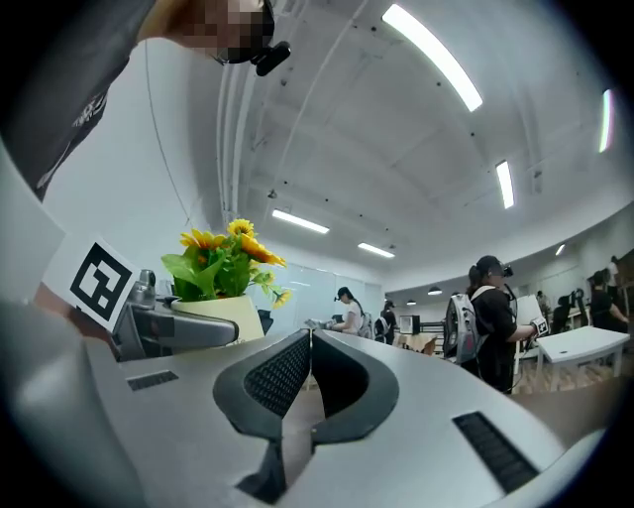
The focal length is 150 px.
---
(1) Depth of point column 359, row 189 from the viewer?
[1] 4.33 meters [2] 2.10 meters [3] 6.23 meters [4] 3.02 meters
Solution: [4]
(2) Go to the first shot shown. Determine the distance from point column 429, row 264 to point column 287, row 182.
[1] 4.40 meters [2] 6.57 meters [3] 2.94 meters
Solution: [1]
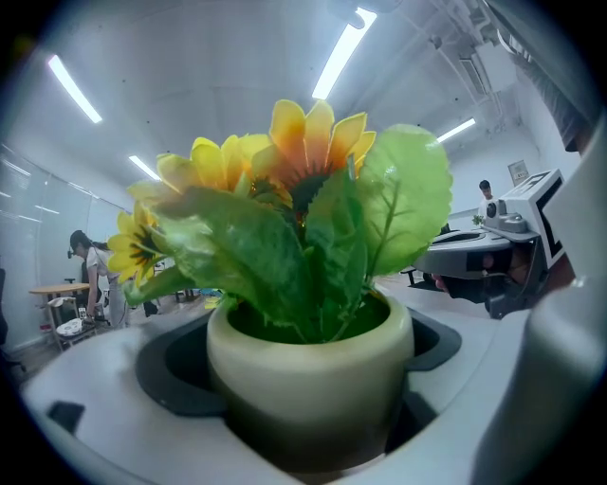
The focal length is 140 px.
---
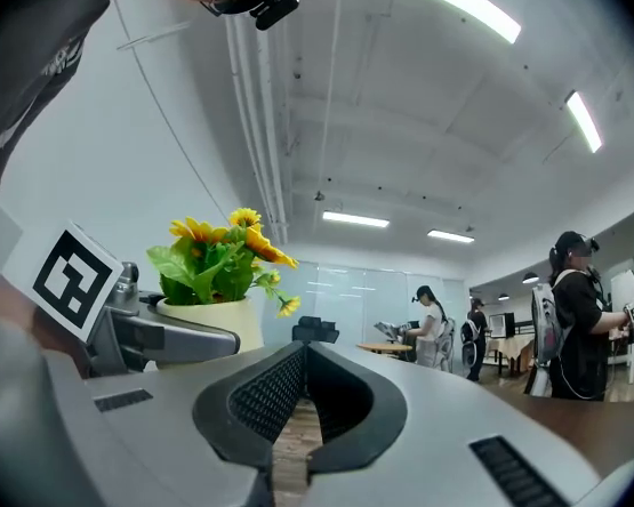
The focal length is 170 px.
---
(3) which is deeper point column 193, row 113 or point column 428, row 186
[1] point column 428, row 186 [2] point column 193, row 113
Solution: [1]
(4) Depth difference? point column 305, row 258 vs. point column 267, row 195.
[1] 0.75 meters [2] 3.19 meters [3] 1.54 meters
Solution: [3]
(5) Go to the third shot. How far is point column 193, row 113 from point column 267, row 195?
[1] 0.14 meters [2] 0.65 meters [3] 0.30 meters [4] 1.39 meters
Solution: [4]
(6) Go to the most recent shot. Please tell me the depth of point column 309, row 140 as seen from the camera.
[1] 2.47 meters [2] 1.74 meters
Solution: [1]
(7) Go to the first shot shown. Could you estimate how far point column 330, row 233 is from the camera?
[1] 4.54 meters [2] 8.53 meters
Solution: [1]
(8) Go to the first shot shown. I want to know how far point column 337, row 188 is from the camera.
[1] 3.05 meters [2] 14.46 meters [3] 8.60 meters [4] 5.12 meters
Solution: [1]
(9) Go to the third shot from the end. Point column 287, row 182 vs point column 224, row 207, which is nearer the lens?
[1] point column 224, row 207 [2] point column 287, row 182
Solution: [1]
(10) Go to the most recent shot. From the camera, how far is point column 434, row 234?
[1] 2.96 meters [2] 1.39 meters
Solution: [1]
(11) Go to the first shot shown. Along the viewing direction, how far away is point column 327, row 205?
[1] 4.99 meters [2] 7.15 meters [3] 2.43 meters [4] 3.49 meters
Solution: [4]
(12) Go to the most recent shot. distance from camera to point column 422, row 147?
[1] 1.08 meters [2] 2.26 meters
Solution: [2]
